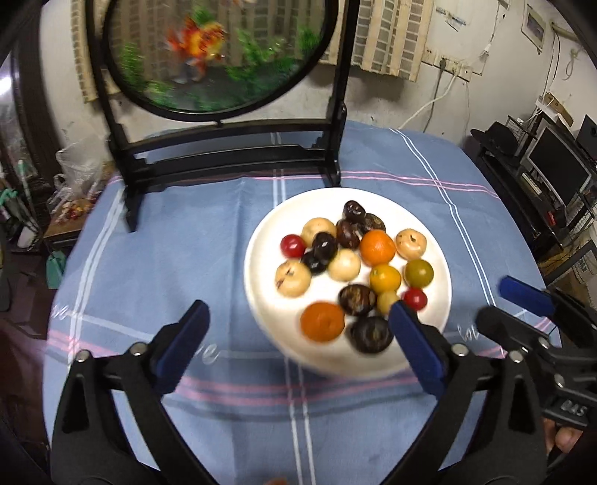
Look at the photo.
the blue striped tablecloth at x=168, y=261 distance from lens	27.0cm
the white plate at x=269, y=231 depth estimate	28.3cm
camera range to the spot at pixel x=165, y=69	19.4cm
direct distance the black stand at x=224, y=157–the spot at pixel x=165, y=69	17.0cm
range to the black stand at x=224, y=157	33.1cm
